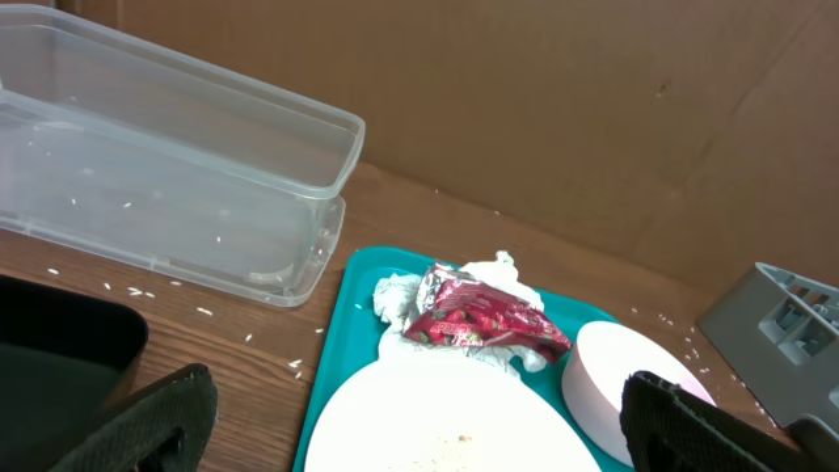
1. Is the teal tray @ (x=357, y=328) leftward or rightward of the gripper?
left
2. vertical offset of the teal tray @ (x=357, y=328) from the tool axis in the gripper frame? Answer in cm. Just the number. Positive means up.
-13.7
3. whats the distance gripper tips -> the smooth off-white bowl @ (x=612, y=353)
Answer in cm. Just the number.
28.9
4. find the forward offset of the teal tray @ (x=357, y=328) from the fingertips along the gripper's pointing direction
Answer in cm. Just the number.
19.6
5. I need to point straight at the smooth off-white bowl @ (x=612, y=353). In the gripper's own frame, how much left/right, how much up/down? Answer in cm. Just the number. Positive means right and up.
15.1, -15.7
